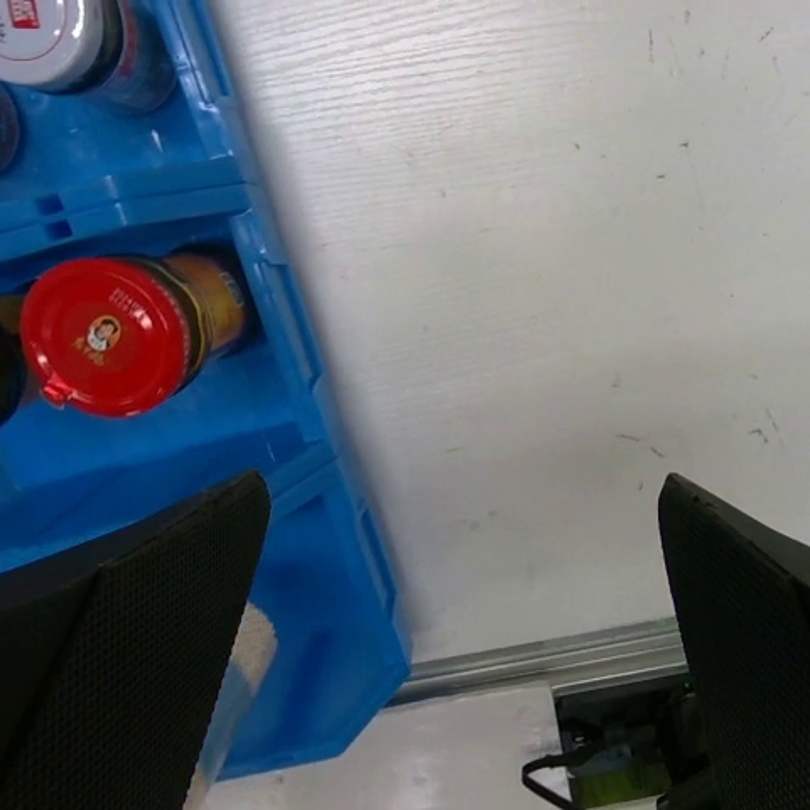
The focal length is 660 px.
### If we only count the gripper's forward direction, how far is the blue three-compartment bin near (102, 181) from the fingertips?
16.8 cm

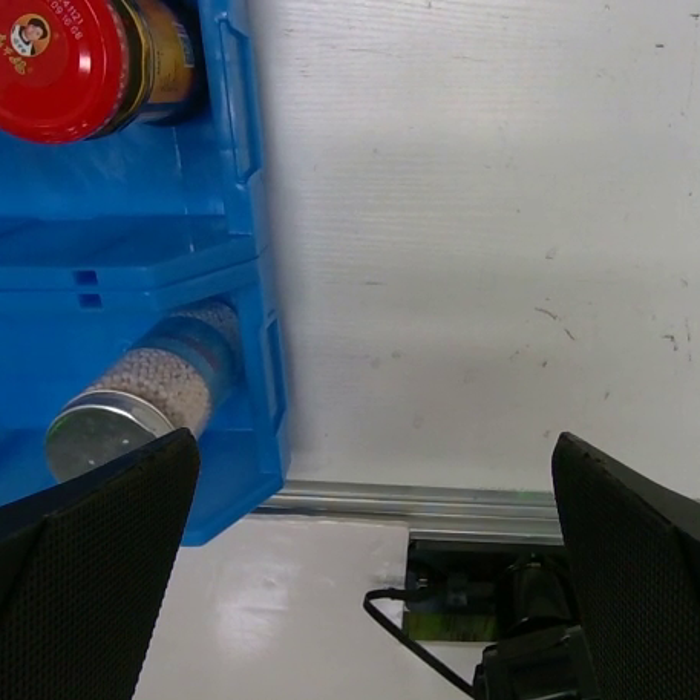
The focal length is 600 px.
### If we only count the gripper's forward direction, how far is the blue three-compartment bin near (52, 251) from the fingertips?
15.7 cm

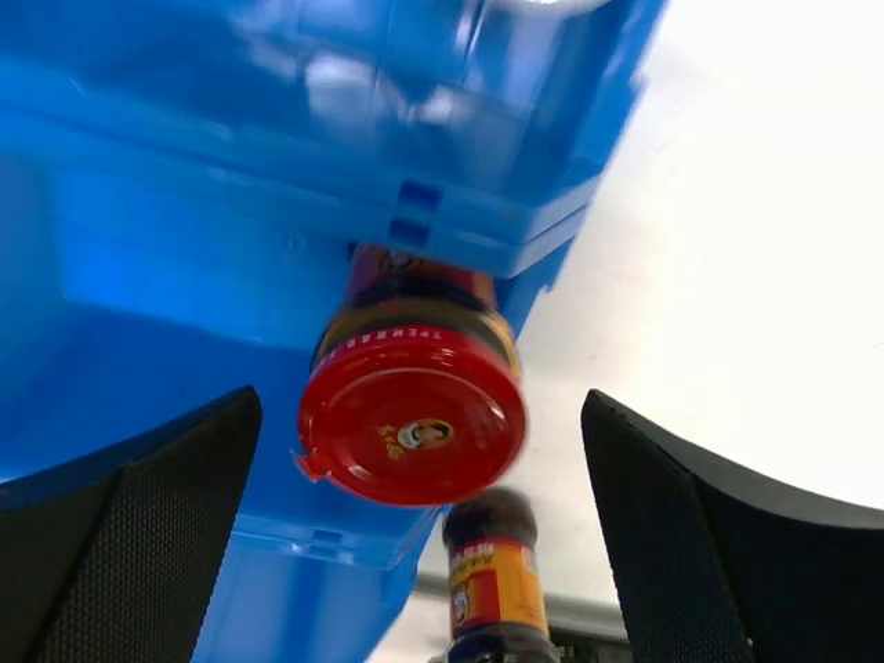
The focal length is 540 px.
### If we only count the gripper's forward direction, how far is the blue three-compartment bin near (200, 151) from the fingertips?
3.9 cm

